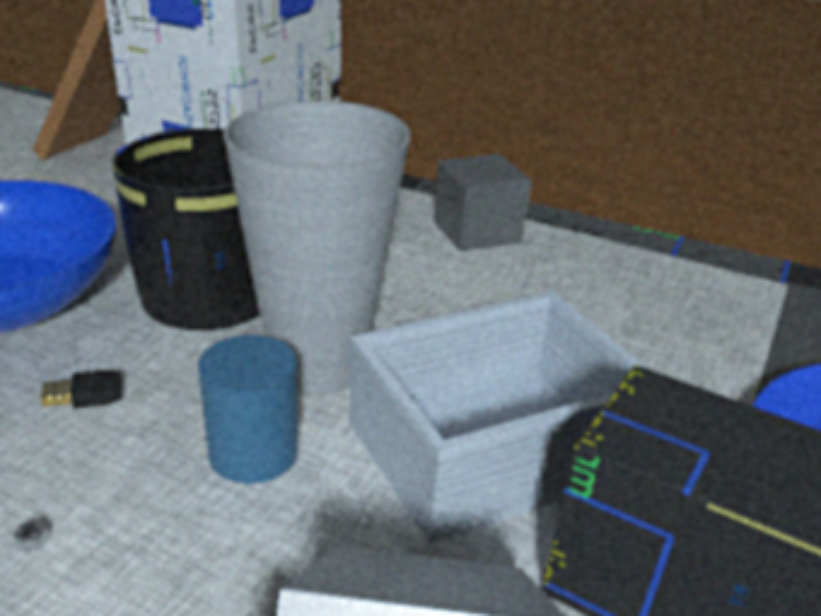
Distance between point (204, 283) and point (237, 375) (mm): 97
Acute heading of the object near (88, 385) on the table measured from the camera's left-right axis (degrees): 16
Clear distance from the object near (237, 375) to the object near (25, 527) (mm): 62
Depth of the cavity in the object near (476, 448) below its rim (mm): 39
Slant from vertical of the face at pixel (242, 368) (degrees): 90
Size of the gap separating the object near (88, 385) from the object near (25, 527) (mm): 66
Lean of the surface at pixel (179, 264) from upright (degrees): 2
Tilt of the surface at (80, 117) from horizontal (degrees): 52
